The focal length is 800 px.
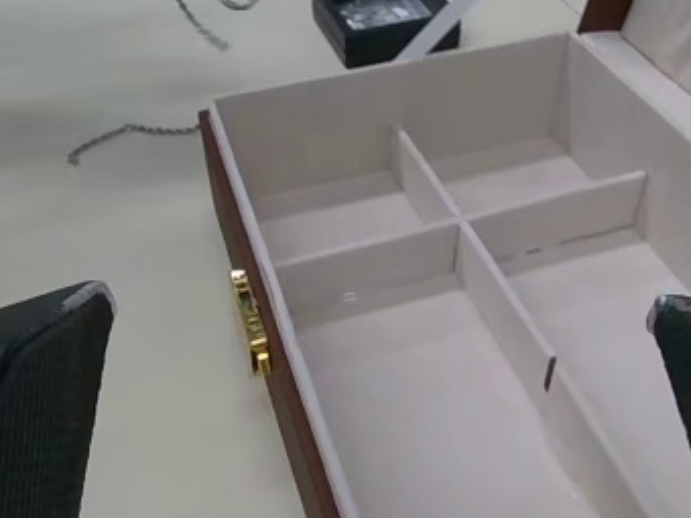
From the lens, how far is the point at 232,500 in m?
0.254

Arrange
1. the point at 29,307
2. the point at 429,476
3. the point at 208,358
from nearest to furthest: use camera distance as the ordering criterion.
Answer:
the point at 29,307 → the point at 429,476 → the point at 208,358

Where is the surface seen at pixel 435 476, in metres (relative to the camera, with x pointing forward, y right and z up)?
(0.248, 0.028, -0.068)

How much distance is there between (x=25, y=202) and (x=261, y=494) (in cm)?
19.7

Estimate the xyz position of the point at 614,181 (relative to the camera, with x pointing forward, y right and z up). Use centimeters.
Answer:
(30.7, 10.3, 2.9)

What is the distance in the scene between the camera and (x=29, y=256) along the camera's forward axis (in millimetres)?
342

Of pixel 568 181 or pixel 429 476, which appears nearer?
pixel 429 476

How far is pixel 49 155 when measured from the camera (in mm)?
397

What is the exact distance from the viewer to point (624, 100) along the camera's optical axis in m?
0.315

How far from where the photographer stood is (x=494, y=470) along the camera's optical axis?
0.249 meters

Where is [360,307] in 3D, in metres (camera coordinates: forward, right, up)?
(0.301, 0.006, -0.019)

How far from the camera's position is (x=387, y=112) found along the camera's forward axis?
0.340 m

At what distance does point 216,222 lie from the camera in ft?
1.164

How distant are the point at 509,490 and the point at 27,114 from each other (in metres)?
0.324

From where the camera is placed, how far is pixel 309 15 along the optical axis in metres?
0.501

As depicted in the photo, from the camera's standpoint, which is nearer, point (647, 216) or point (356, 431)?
point (356, 431)

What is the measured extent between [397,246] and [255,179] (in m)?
0.079

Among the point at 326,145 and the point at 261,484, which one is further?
the point at 326,145

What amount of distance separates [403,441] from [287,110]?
14.6 cm

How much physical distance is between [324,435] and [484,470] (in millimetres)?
70

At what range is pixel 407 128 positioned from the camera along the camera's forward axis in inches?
13.60

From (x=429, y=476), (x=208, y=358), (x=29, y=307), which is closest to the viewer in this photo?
(x=29, y=307)

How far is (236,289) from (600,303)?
5.38 inches
